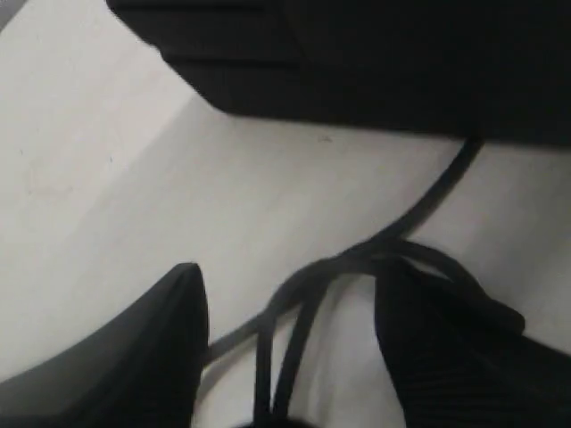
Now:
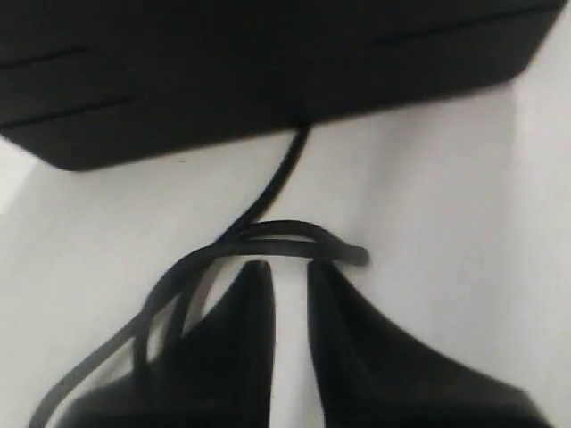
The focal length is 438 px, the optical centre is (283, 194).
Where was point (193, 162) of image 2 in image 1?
[342, 142]
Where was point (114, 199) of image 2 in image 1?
[255, 155]
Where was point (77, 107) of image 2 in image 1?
[246, 63]
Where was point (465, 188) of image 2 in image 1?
out of view
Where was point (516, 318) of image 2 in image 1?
out of view
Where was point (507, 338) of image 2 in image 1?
out of view
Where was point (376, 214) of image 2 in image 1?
[539, 276]
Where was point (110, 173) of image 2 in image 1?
[258, 127]
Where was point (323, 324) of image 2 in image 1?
on the gripper
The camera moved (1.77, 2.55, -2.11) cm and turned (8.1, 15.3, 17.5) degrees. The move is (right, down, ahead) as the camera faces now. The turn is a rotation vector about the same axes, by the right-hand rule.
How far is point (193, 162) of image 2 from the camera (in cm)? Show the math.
Match in image 1: (342, 142)
Lens distortion: small
With the camera's turn undone = (342, 142) rotated by (-8.1, -15.3, -17.5) degrees = (217, 206)
Parallax in y = 206 - 162 = 44 px
Pixels from centre = 206 - 194 = 12 px
Depth = (focal length * move down - pixels from centre * move ahead) / parallax = (438 * 2.55 - 12 * (-2.11)) / 44 = (1116.9 - (-25.32)) / 44 = 1142.22 / 44 = 26.0 cm
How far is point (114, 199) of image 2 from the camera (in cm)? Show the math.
Match in image 1: (255, 155)
Lens distortion: small
With the camera's turn undone = (255, 155) rotated by (-8.1, -15.3, -17.5) degrees = (133, 245)
Parallax in y = 245 - 199 = 46 px
Pixels from centre = 245 - 194 = 51 px
Depth = (focal length * move down - pixels from centre * move ahead) / parallax = (438 * 2.55 - 51 * (-2.11)) / 46 = (1116.9 - (-107.61)) / 46 = 1224.51 / 46 = 26.6 cm
